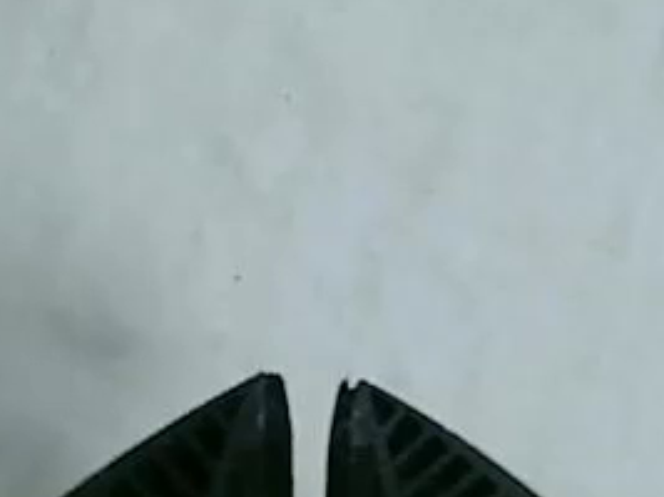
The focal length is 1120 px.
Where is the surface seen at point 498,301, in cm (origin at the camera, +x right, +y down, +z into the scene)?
(3.3, 1.1, 22.0)

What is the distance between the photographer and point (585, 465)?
8.69 inches

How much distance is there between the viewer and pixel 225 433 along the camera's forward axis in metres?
0.127

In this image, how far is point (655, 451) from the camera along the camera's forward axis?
227 mm

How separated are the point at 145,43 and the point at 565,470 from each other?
11.5 centimetres

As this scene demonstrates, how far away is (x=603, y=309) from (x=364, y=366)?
0.054m

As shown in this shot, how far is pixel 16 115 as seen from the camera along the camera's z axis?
0.196 m

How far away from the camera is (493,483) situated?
11.5 centimetres

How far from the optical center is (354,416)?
129 mm

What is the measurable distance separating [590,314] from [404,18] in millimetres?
71

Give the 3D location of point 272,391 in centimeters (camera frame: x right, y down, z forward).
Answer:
(-0.7, 1.8, 13.7)

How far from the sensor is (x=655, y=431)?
227 mm

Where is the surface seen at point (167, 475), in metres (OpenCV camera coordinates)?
(-0.017, 0.024, 0.116)

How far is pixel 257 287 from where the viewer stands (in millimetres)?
206

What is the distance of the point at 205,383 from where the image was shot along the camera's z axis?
0.657ft
